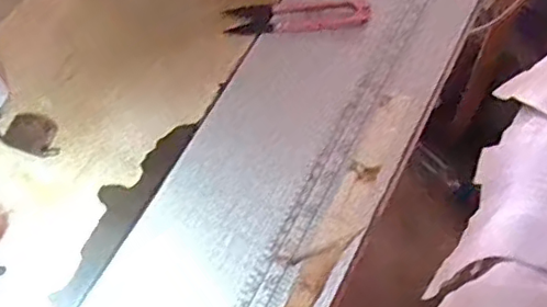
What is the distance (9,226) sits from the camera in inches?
14.97

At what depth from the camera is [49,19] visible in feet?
1.434

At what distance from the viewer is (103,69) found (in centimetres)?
41.8

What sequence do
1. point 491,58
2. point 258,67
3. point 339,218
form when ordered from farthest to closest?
point 491,58 > point 258,67 > point 339,218

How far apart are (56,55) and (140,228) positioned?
13.9cm

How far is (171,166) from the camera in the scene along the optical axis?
400mm

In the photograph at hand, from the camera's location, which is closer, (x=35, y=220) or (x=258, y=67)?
(x=35, y=220)

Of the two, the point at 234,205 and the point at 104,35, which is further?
the point at 104,35

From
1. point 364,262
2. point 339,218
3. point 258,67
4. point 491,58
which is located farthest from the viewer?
point 364,262

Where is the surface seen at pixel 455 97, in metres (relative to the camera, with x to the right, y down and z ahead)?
(0.333, -0.104, 1.133)

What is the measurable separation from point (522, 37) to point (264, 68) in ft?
2.339

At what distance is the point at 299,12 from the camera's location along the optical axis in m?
0.441

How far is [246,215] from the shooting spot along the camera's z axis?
0.383 m

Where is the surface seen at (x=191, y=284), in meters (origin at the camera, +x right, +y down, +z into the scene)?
(-0.048, 0.077, 0.366)

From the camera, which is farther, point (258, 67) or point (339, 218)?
point (258, 67)

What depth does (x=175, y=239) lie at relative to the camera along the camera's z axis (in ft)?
1.236

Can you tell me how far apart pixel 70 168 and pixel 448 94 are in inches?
34.43

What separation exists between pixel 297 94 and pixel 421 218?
2.694 feet

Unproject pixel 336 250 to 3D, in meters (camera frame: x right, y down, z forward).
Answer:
(0.038, 0.058, 0.369)

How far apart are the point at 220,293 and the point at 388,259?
0.866m

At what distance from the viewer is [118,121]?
16.03 inches

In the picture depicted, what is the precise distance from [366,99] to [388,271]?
2.736 feet

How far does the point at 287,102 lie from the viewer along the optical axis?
415mm
